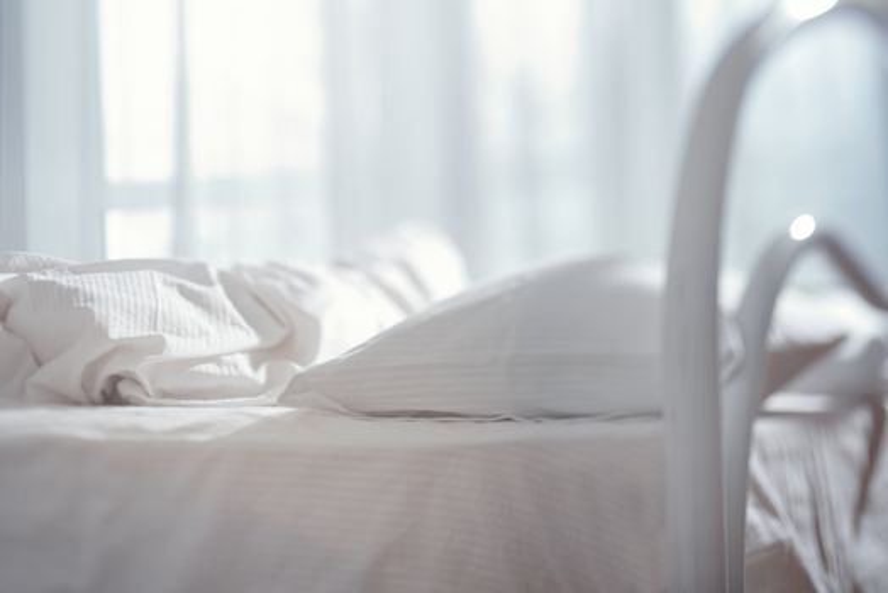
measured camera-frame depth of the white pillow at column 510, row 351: 1.65 meters
